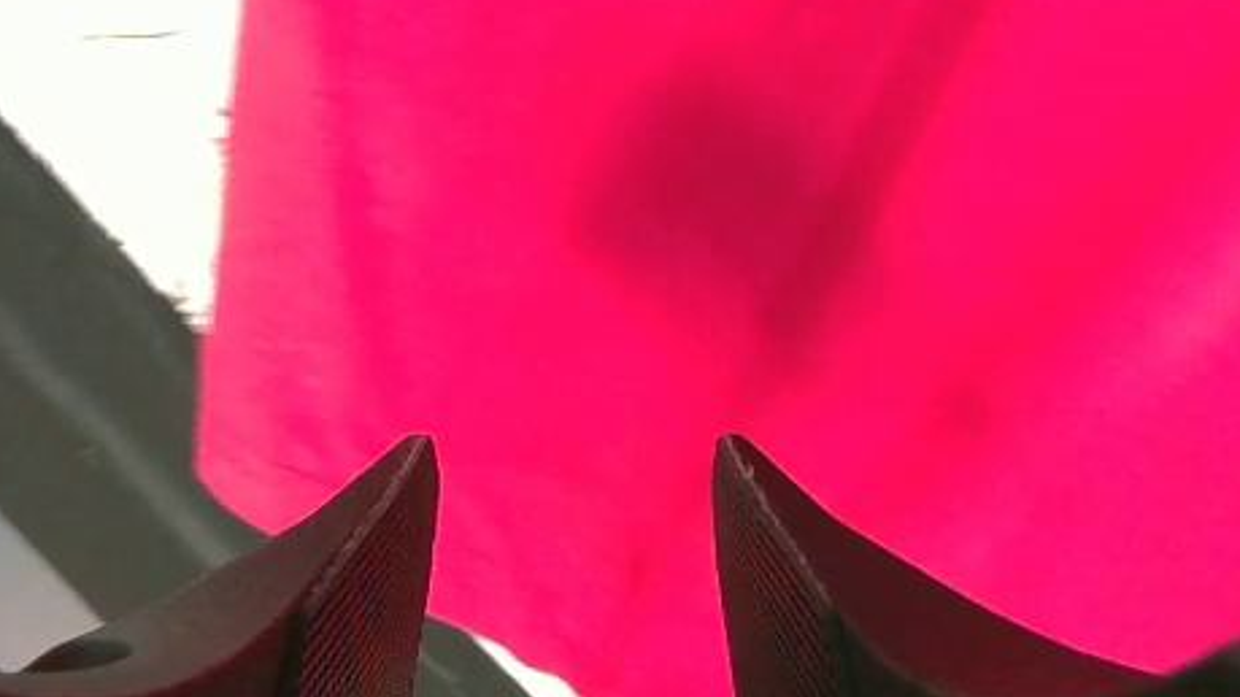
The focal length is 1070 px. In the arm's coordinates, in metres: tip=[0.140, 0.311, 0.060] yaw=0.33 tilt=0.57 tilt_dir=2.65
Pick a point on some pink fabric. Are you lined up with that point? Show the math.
Pink fabric: at (895, 68)
Going straight down, the gripper lands at: (678, 324)
Error right in the picture ≈ 0.032 m
Error up in the picture ≈ 0.049 m
Picture right, in the arm's axes = (cos(yaw), sin(yaw)) = (cos(0.33), sin(0.33)) = (0.946, 0.324)
Picture up, in the arm's axes = (-sin(yaw), cos(yaw)) = (-0.324, 0.946)
Move = error right * picture right + error up * picture up = 0.032 * (0.946, 0.324) + 0.049 * (-0.324, 0.946) = (0.014, 0.057) m
Target = tip + move = (0.140, 0.311) + (0.014, 0.057) = (0.154, 0.368) m
Length of the move = sqrt(0.014^2 + 0.057^2) = 0.059 m
Lined up (within 0.02 m)? 0.059 >= 0.02, so no
